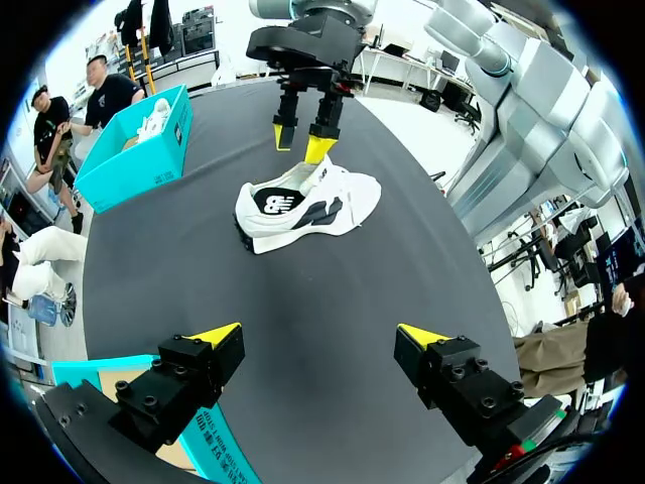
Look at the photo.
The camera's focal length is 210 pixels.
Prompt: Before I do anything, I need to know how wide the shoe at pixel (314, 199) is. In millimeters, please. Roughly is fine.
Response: 121 mm

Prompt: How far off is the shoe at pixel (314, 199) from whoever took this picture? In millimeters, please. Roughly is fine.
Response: 326 mm

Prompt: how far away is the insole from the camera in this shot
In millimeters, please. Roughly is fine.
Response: 329 mm

